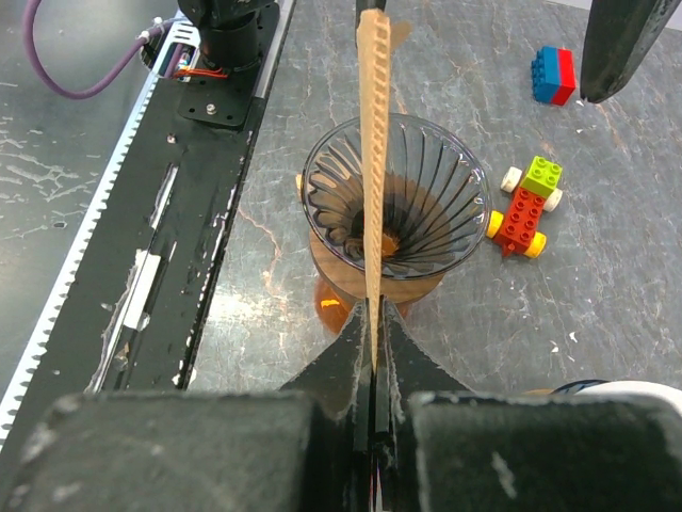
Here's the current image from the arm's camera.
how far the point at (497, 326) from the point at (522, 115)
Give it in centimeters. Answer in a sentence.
Measured in 3D, the distance from the point at (497, 326) to the point at (522, 115) is 27.7 cm.
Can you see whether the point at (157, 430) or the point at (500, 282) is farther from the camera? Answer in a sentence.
Of the point at (157, 430) and the point at (500, 282), the more distant from the viewpoint is the point at (500, 282).
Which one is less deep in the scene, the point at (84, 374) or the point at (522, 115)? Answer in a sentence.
Comparing the point at (84, 374) with the point at (522, 115), the nearer to the camera is the point at (84, 374).
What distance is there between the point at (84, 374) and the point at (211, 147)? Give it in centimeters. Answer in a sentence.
A straight line from the point at (84, 374) to the point at (211, 147) would be 24.6 cm long.
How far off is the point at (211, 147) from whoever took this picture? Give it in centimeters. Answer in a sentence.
From the look of it, the point at (211, 147) is 49.7 cm from the camera.
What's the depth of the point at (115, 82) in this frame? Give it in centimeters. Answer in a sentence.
The point at (115, 82) appears at a camera distance of 52.3 cm.
